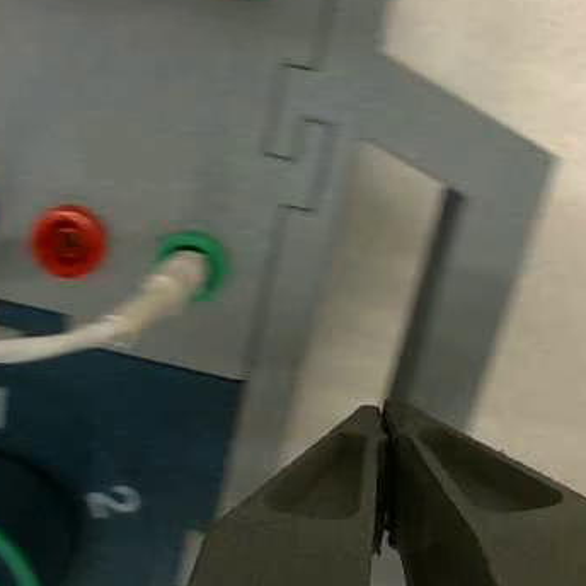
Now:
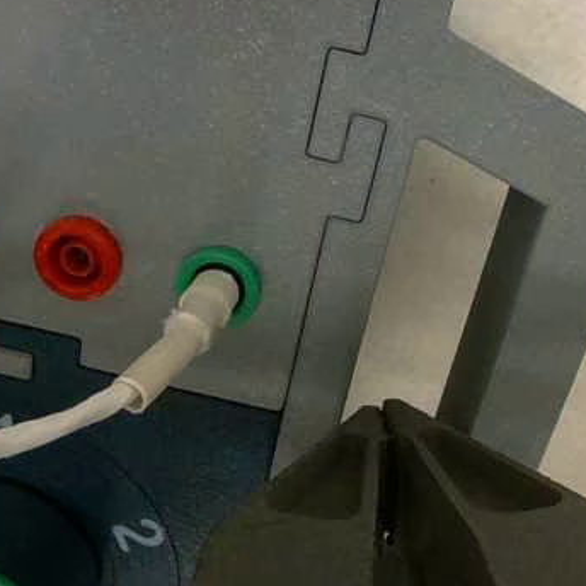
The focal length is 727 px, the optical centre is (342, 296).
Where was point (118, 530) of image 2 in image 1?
[95, 498]
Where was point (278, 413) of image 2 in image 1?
[240, 382]
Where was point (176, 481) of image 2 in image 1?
[149, 448]
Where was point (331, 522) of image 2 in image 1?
on the gripper
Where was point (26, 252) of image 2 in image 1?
[23, 236]
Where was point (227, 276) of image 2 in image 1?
[199, 256]
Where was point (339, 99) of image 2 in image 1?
[295, 107]
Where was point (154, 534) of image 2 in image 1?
[128, 499]
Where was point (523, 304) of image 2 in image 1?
[451, 282]
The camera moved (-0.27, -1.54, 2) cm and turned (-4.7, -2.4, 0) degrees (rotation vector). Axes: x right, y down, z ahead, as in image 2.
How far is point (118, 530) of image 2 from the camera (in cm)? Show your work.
Same point in image 1: (95, 498)
Lens distortion: small
With the camera's turn undone = (95, 498) rotated by (4.7, 2.4, 0) degrees = (133, 433)
Parallax in y = 433 - 530 = -97 px
Pixels from centre = 433 - 296 = 137 px
Depth = (focal length * move down - pixels from centre * move ahead) / parallax = (727 * (-1.54) - 137 * 2) / (-97) = (-1119.58 - 274) / (-97) = -1393.58 / (-97) = 14.4 cm
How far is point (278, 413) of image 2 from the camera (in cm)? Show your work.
Same point in image 1: (240, 382)
Lens distortion: small
With the camera's turn undone = (240, 382) rotated by (4.7, 2.4, 0) degrees = (271, 322)
Parallax in y = 322 - 413 = -91 px
Pixels from centre = 322 - 296 = 26 px
Depth = (focal length * move down - pixels from centre * move ahead) / parallax = (727 * (-1.54) - 26 * 2) / (-91) = (-1119.58 - 52) / (-91) = -1171.58 / (-91) = 12.9 cm
